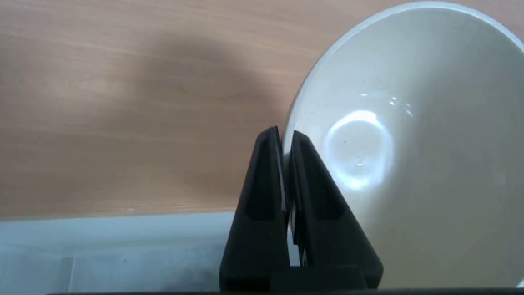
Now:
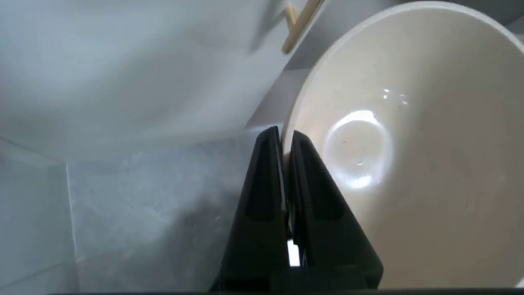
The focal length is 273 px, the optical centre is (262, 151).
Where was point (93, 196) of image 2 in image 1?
[89, 285]
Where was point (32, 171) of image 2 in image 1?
[49, 269]
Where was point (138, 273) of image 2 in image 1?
out of view
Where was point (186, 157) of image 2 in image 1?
[175, 256]
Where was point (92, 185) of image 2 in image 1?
[90, 273]
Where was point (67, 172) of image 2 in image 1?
[72, 260]
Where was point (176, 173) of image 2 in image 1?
[164, 270]
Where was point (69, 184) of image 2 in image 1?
[72, 271]
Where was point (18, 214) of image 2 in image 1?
out of view
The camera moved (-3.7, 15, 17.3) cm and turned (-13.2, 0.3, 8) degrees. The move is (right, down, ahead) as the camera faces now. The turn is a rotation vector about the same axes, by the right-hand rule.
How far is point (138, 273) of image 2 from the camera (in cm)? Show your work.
In image 1: out of view, so can't triangulate
Depth ≈ 67.7 cm
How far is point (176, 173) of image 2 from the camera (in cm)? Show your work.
In image 1: (164, 270)
Lens distortion: small
With the camera's turn undone = (164, 270) rotated by (13.2, -0.3, -8) degrees = (182, 213)
Disparity in y = 213 − 173 = 40 px
Pixels from centre = 213 − 151 = 62 px
Depth = (focal length × move down − pixels from centre × move ahead) ÷ disparity = (273 × 15 − 62 × 17.3) ÷ 40 = (4095 − 1072.6) ÷ 40 = 3022.4 ÷ 40 = 75.6 cm
